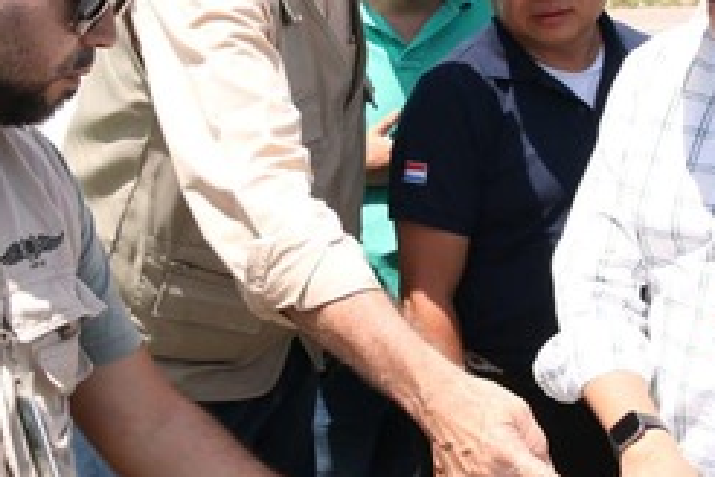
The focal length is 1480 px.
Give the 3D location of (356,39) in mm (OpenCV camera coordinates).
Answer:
(-2, -414, 3076)

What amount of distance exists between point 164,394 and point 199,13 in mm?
650

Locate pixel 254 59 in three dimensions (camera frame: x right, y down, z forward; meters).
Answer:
(-0.17, -0.30, 2.54)

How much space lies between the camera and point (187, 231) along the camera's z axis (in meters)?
2.77

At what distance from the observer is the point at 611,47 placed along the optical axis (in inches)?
132

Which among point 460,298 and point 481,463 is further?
point 460,298

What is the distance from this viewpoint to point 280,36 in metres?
2.80

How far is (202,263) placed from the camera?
2.78 meters

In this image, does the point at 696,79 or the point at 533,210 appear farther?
the point at 533,210

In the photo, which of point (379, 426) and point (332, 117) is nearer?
point (332, 117)

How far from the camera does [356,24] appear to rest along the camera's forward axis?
10.1 feet

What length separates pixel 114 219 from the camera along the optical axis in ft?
9.28

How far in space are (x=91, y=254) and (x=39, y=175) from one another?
0.18 meters

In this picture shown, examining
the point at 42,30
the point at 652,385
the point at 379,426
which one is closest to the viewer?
the point at 42,30

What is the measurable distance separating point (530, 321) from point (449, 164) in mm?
383

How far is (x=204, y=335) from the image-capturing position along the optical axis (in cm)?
284

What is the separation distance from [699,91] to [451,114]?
30.2 inches

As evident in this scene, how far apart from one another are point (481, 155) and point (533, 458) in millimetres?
1035

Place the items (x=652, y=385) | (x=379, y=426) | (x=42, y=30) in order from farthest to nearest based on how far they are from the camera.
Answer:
(x=379, y=426)
(x=652, y=385)
(x=42, y=30)

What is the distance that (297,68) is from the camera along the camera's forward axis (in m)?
2.85

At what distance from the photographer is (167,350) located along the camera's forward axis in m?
2.88

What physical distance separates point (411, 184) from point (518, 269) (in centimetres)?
29

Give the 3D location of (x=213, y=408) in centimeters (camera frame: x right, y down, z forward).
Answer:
(-28, 33, 291)
